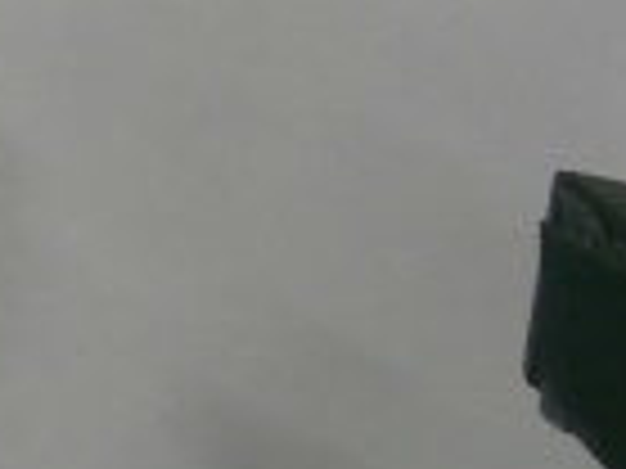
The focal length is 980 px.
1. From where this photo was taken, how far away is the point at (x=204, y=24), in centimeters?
The point at (x=204, y=24) sits about 19.3 centimeters away.
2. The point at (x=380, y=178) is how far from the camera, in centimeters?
17.9 centimeters or so.
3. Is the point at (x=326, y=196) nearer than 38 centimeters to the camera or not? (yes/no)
Yes.
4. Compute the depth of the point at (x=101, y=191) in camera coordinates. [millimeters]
Around 173 millimeters.
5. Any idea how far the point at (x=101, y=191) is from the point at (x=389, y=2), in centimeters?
Around 6.9 centimeters.
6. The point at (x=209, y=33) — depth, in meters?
The depth is 0.192 meters.
